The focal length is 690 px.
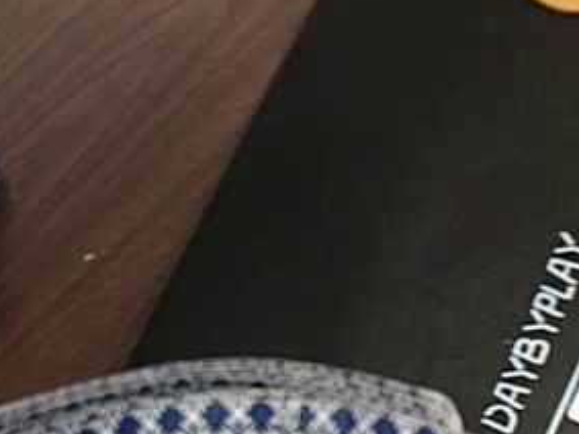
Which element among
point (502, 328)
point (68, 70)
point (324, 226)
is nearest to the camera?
point (502, 328)

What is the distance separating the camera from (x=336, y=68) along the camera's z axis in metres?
0.266

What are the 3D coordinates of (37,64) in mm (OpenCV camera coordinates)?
(-118, -73, 306)

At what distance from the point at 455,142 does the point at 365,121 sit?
3.5cm

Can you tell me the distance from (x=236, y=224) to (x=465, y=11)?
124mm

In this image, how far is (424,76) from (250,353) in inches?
4.84

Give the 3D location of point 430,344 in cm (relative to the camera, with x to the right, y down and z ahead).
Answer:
(5.0, 4.4, 23.5)

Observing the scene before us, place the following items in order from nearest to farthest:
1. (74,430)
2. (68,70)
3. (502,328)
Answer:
(74,430), (502,328), (68,70)

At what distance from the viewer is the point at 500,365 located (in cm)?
22.9

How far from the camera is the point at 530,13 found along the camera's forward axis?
0.257m

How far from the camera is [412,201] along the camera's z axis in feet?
0.812

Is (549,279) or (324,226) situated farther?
(324,226)

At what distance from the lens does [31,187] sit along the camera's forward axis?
11.42 inches

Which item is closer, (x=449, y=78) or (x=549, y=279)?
(x=549, y=279)

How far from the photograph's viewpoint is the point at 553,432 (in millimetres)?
220

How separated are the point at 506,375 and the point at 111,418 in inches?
7.75

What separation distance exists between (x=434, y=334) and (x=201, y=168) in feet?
0.368

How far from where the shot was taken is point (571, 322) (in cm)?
22.7

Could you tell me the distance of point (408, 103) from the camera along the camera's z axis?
25.7 cm

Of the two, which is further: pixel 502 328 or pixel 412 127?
pixel 412 127

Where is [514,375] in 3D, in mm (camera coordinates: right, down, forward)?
(79, 54, 227)

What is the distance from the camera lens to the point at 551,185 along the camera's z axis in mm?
239
